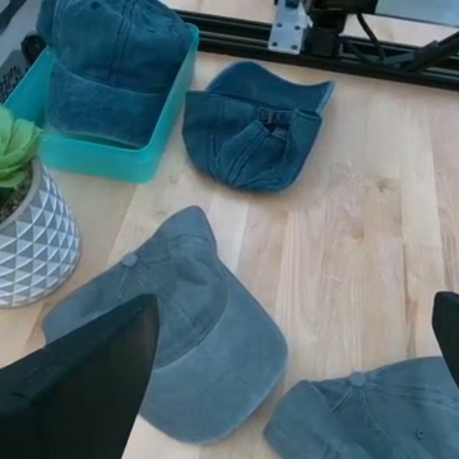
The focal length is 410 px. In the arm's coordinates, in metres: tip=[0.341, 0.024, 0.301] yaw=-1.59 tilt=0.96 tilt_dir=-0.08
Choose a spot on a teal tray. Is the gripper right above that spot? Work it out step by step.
Teal tray: at (84, 154)
Spot straight below the gripper: (236, 455)
Offset right in the picture ~ -0.186 m
Offset up in the picture ~ 0.301 m
Picture right, in the arm's axes = (cos(yaw), sin(yaw)) = (cos(-1.59), sin(-1.59)) = (-0.019, -1.000)
Picture up, in the arm's axes = (-sin(yaw), cos(yaw)) = (1.000, -0.019)
Move = offset right * picture right + offset up * picture up = -0.186 * (-0.019, -1.000) + 0.301 * (1.000, -0.019) = (0.305, 0.180) m
Target = tip + move = (0.341, 0.024) + (0.305, 0.180) = (0.646, 0.204) m
Length of the move = sqrt(0.305**2 + 0.180**2) = 0.354 m
Lined up (within 0.02 m)? 0.354 >= 0.02, so no
